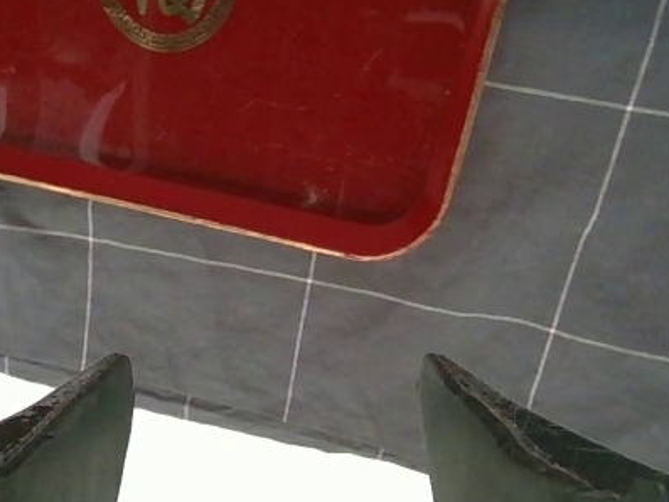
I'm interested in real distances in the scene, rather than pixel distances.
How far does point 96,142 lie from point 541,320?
0.191 meters

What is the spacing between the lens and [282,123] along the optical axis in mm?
253

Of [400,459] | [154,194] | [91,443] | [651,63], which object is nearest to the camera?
[91,443]

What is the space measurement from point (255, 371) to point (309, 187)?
8.4 centimetres

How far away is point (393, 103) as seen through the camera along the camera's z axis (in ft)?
0.809

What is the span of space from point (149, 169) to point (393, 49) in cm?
10.6

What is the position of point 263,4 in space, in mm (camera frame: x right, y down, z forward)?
(-26, -89, 242)

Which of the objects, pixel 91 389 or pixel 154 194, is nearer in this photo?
pixel 91 389

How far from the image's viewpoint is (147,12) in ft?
0.813

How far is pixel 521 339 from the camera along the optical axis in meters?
0.265

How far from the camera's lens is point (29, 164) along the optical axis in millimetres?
261

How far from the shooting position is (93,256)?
27.7 centimetres

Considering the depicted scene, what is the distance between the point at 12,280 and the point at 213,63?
0.132 m

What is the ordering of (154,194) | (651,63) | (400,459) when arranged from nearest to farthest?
(651,63), (154,194), (400,459)

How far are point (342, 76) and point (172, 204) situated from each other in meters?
0.081

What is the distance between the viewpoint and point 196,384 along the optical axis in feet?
0.943

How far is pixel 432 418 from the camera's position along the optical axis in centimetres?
13.7

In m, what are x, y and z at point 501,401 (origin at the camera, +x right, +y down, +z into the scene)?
(0.028, 0.026, 0.113)

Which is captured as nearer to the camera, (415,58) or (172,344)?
(415,58)

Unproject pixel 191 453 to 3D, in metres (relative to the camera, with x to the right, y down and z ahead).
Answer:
(-0.069, 0.098, 0.307)

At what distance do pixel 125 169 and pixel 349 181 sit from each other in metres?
0.092

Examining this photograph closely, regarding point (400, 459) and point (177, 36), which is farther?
point (400, 459)

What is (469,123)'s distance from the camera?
0.745ft
